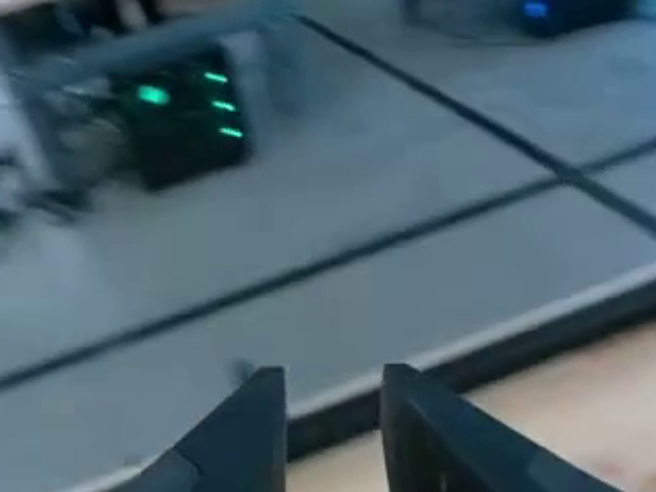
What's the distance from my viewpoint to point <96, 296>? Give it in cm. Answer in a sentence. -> Relative to the camera, point <96, 296> sits at a depth of 220 cm.
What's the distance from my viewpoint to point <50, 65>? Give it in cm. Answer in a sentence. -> Relative to the camera, point <50, 65> sits at a depth of 266 cm.
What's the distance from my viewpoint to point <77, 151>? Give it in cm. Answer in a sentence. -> Relative to the camera, point <77, 151> sits at a depth of 302 cm.
